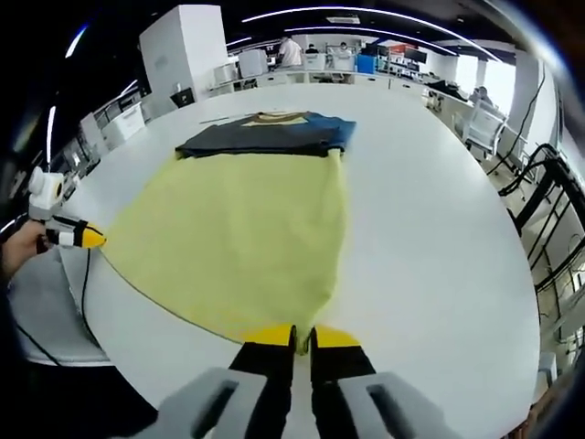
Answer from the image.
Along the camera's viewing axis, the spot at (339, 289) is 133 mm out.
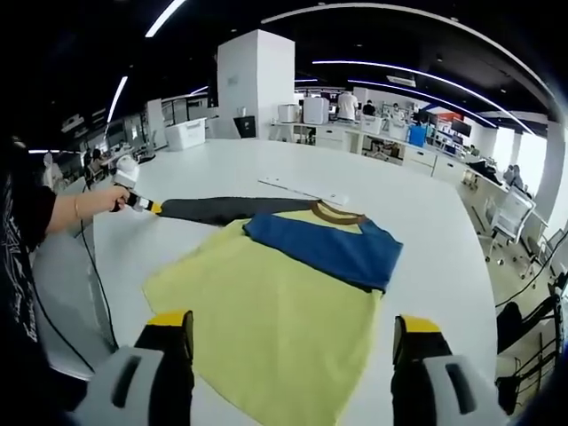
Along the camera's viewing axis, the spot at (315, 333) is 213 mm out.
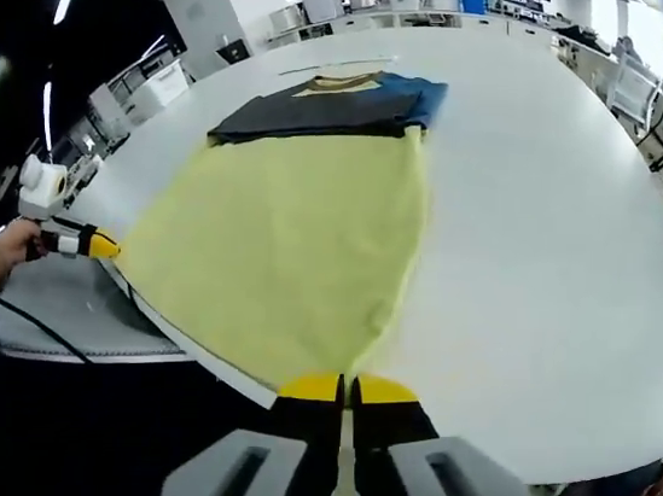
Along the camera's viewing axis, the spot at (355, 109) is 271 mm out.
